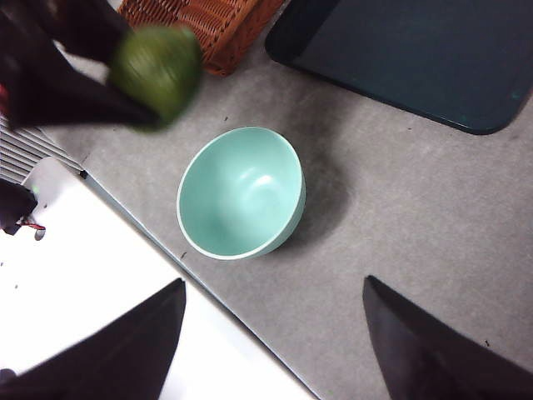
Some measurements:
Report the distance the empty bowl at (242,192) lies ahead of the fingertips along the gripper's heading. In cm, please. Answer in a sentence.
Projected onto the approach axis, the distance from the fingertips to the empty bowl at (242,192) comes to 25.0 centimetres.
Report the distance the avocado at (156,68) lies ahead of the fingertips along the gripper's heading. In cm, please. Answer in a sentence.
Projected onto the approach axis, the distance from the fingertips to the avocado at (156,68) comes to 9.9 centimetres.
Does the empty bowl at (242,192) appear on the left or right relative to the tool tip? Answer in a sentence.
Horizontally, the empty bowl at (242,192) is offset from the gripper to the left.
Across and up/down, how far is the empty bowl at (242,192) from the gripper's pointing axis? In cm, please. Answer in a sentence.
To line the gripper up with the empty bowl at (242,192) in its own frame, it should move 3.1 centimetres left and 5.8 centimetres down.
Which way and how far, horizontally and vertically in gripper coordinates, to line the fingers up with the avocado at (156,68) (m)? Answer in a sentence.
In the gripper's frame, pointing the fingers straight at the avocado at (156,68) calls for a shift of 0.060 metres left and 0.064 metres up.
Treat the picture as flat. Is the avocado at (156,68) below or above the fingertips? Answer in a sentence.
In the picture, the avocado at (156,68) is above the fingertips.
